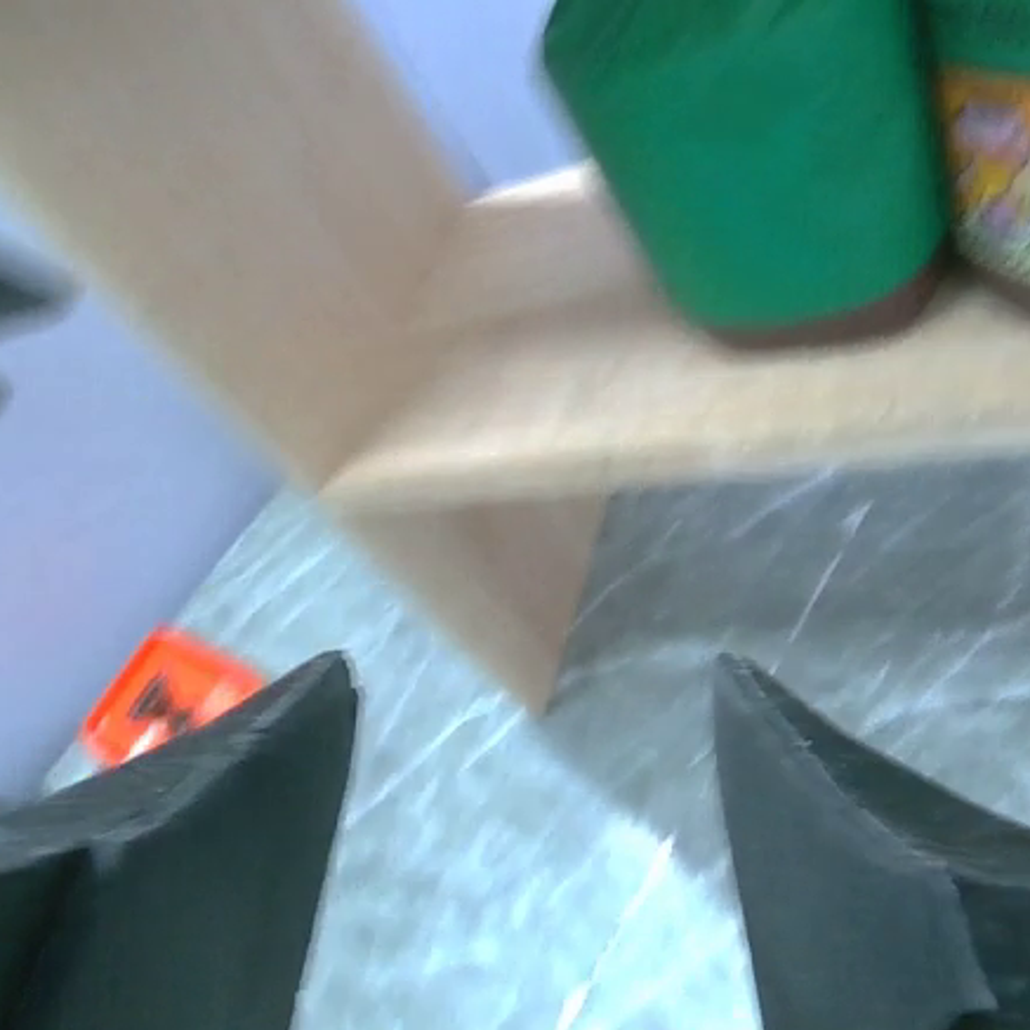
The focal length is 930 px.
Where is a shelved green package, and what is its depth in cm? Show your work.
Location: (762, 140)
Opposite edges: (602, 172), (941, 172)
Apparent span = 941 - 602 = 339 px
True span: about 9.9 cm
Distance from the camera = focal length * true span / apparent span = 930 * 9.9 / 339 = 27.2 cm
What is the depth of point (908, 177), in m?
0.259
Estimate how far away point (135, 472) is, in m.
0.764
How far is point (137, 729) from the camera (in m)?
0.694
